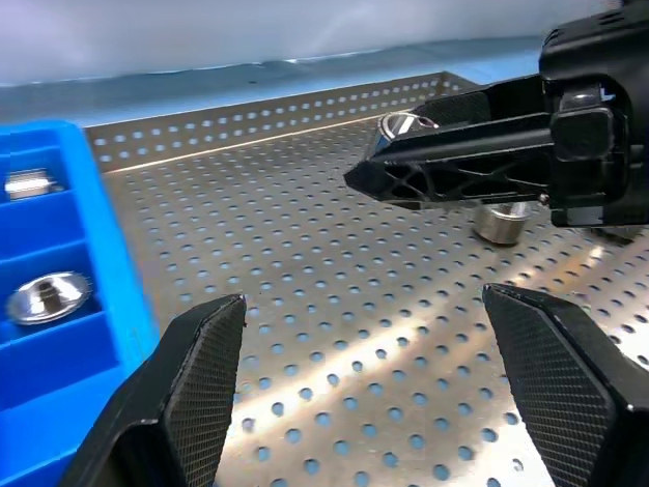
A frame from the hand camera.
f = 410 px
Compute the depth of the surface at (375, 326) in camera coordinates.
about 231 mm
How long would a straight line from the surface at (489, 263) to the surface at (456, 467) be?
about 147 mm
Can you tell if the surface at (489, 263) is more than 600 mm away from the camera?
nope
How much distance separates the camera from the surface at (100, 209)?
about 195 mm
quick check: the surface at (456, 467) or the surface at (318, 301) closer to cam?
the surface at (456, 467)
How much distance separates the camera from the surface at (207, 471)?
about 74 mm
